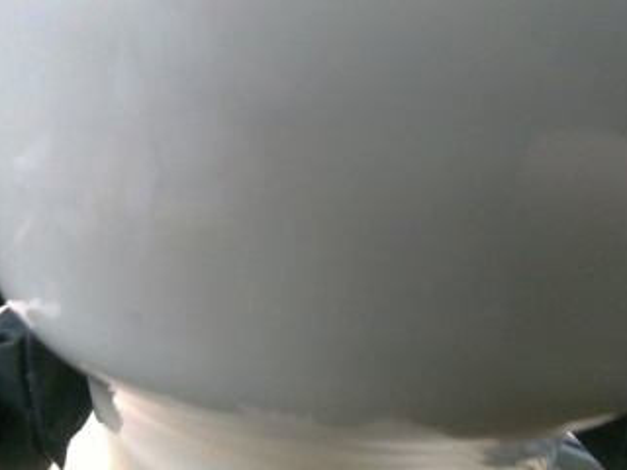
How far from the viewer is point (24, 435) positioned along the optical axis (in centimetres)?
6.3

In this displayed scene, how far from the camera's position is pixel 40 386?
0.064m

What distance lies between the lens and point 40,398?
0.064m

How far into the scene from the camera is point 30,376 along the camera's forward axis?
6.3 cm

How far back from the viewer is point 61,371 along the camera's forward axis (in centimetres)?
7.0
